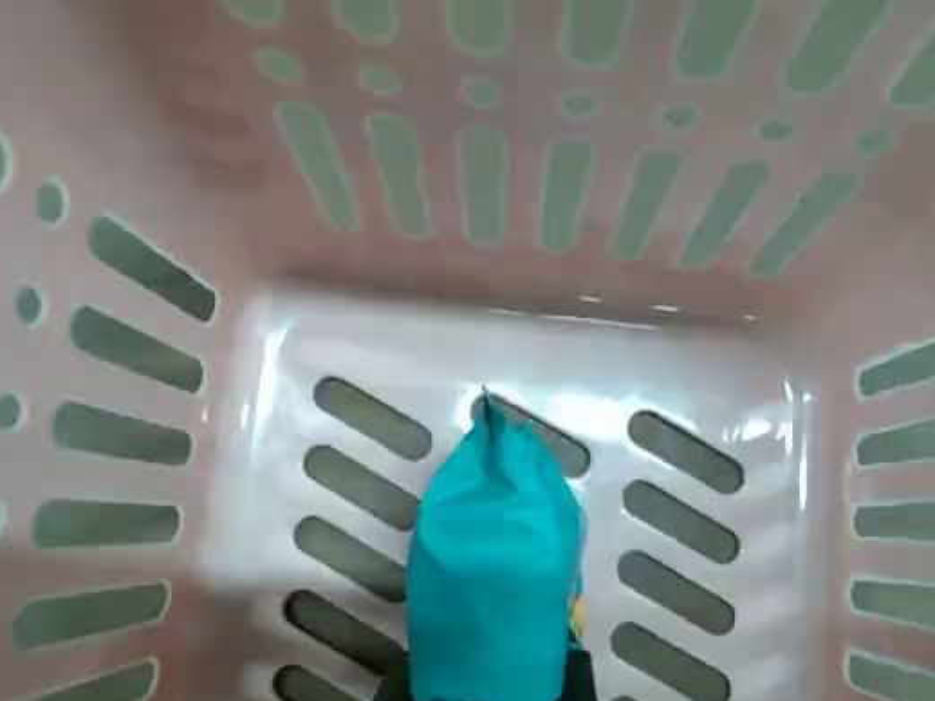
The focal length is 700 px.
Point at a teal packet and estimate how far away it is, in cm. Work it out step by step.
Position in the image: (481, 633)
Opposite edges: (409, 627), (569, 636)
Apparent size = √((569 − 409)² + (636 − 627)²) = 160 px
True size ≈ 3.0 cm
Depth = focal length × true size ÷ apparent size = 700 × 3.0 ÷ 160 = 13.1 cm
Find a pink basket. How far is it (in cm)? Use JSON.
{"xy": [343, 324], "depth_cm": 18.2}
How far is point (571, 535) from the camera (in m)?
0.137
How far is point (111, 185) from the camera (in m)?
0.120
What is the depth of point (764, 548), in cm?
18.0
